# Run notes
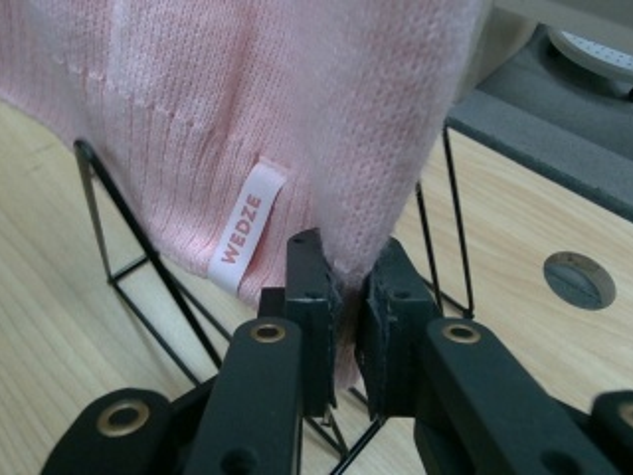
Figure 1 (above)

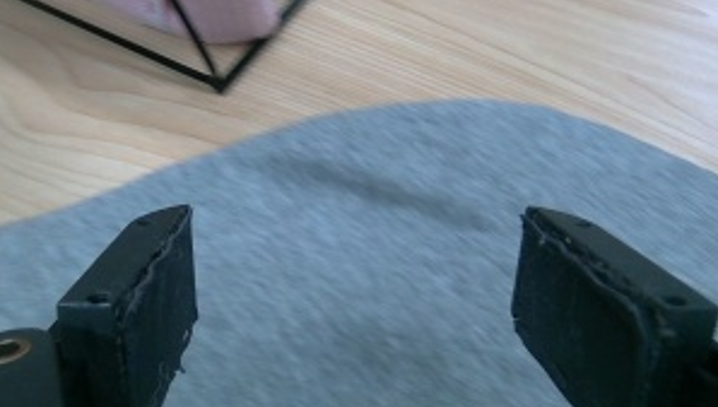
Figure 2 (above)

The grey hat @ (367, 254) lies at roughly 16 centimeters from the camera.
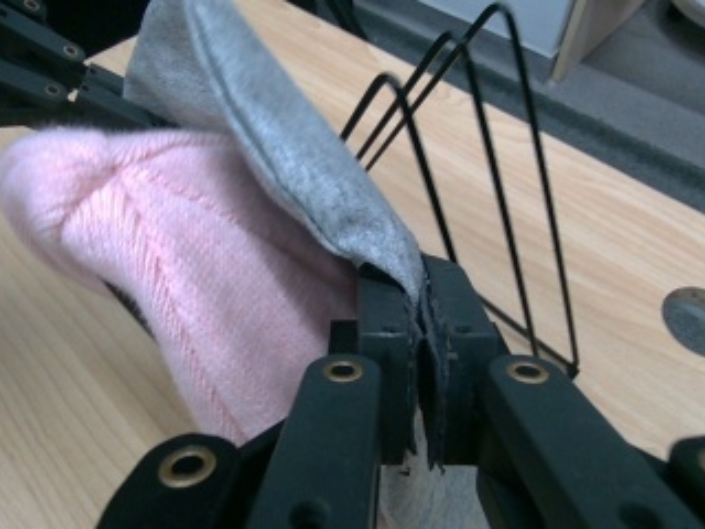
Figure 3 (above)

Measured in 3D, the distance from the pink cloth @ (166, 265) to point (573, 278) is 28 centimeters.
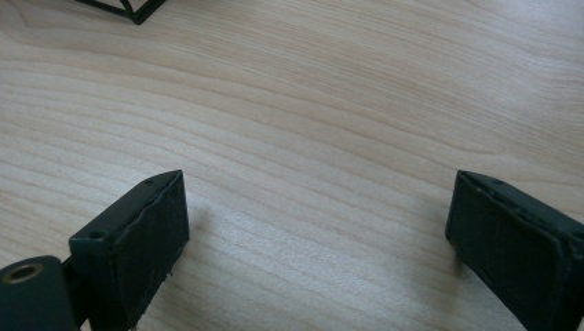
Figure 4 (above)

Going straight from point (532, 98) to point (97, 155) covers 18 centimeters.
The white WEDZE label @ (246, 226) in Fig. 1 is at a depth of 13 centimeters.
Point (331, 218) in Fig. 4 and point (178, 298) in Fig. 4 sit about 5 centimeters from each other.
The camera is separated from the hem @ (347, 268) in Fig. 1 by 9 centimeters.
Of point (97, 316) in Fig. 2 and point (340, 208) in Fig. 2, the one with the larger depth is point (340, 208) in Fig. 2.
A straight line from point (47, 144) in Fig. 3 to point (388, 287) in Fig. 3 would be 8 centimeters long.
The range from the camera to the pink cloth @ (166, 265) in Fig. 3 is 10 centimeters.
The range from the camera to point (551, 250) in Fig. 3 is 32 centimeters.
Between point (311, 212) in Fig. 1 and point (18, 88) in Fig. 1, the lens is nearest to point (311, 212) in Fig. 1.
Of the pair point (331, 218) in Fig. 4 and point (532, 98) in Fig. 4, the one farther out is point (532, 98) in Fig. 4.
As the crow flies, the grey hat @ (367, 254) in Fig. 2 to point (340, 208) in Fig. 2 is 2 centimeters.
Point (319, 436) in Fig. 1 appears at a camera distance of 24 centimeters.
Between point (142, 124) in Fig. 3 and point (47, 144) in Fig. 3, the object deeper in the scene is point (142, 124) in Fig. 3.
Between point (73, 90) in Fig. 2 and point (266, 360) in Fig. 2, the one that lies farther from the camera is point (73, 90) in Fig. 2.
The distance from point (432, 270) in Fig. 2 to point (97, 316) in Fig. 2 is 11 centimeters.
